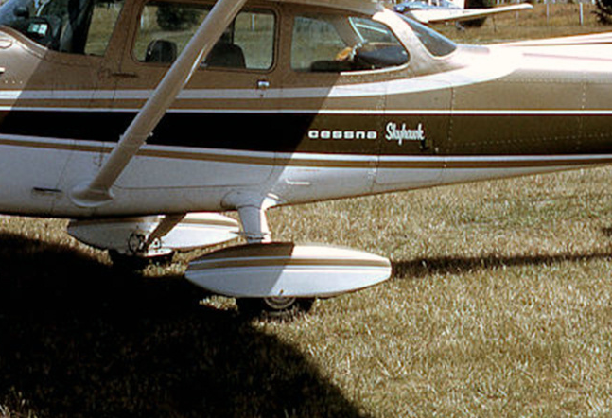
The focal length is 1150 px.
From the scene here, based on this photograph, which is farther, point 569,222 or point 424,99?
point 569,222

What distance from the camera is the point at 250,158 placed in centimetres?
790

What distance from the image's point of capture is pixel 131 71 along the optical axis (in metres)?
7.55

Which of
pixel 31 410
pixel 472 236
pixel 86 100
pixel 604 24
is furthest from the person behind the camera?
pixel 604 24

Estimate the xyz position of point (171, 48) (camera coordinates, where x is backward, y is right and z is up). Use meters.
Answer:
(-7.64, -0.88, 1.06)

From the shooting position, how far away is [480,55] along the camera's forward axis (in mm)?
8546

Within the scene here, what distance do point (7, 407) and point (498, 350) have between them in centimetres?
280

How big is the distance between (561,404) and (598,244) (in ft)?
12.5

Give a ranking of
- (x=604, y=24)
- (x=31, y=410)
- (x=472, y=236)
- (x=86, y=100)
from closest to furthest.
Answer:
1. (x=31, y=410)
2. (x=86, y=100)
3. (x=472, y=236)
4. (x=604, y=24)

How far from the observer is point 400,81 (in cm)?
822

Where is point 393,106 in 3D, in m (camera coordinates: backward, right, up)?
(-8.21, 0.62, 0.73)

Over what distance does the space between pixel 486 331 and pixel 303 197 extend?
1688 millimetres

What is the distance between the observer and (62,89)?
7471 mm

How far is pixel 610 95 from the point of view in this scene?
859 centimetres

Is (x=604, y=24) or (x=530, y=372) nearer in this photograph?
(x=530, y=372)

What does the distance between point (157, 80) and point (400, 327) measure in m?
2.26

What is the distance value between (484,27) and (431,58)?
38089 mm

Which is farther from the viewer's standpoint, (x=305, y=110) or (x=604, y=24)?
(x=604, y=24)

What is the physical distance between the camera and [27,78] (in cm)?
742

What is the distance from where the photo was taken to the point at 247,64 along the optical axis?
7820mm

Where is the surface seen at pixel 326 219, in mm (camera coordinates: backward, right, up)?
(-11133, 204, -101)

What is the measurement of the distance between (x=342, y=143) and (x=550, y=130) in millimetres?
1641

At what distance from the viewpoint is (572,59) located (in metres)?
8.72
